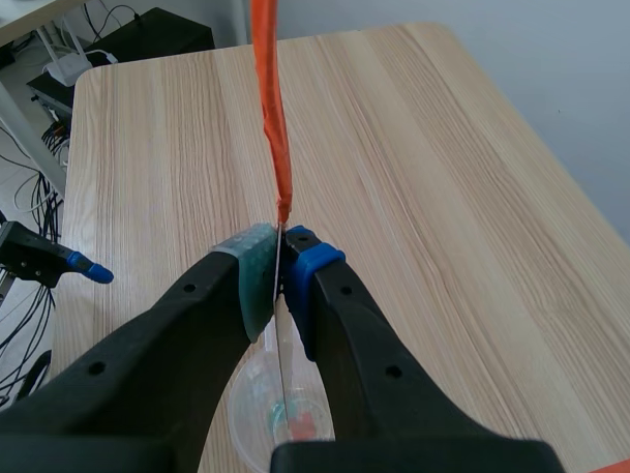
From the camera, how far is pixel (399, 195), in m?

Pixel (399, 195) sits about 0.480 meters away.

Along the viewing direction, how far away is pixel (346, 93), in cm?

Approximately 58.3 centimeters.

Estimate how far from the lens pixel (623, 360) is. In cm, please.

Somewhere near 37.4 centimeters.

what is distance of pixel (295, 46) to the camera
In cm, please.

64.6 centimeters from the camera.

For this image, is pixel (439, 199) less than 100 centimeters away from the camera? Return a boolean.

True

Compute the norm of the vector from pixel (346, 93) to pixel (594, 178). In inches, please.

~24.4 inches

